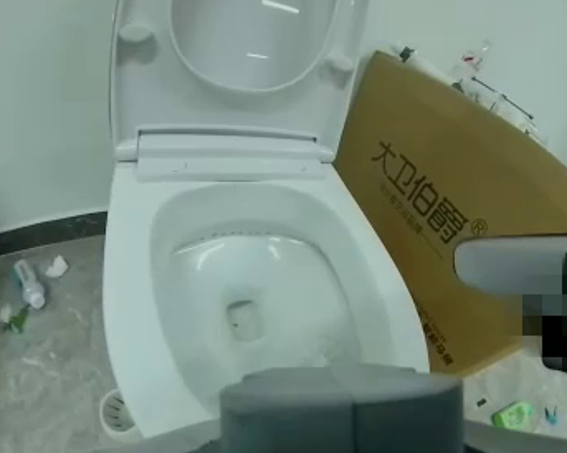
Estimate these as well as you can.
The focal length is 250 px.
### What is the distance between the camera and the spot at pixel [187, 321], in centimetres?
about 37.6 cm

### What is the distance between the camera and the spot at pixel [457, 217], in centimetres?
about 45.1 cm

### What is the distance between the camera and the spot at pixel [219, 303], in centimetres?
about 46.3 cm

